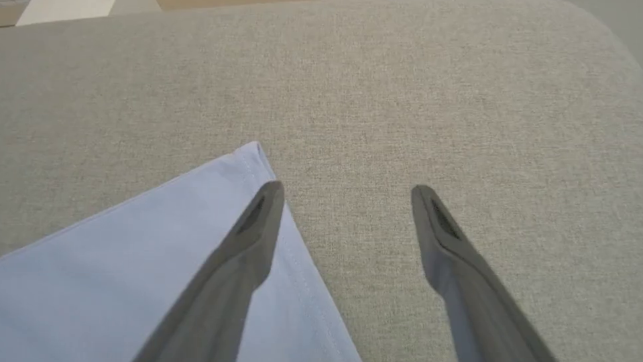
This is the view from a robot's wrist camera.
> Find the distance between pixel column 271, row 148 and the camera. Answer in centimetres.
Looks like 23 cm.
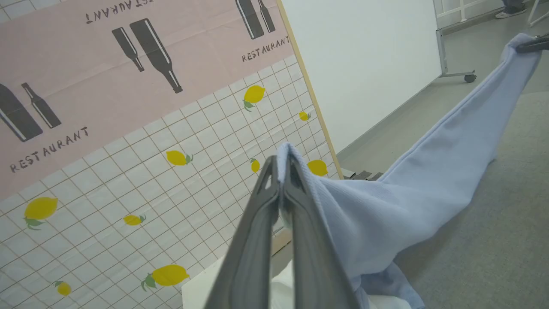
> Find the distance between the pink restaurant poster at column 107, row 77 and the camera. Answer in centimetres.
Looks like 46 cm.
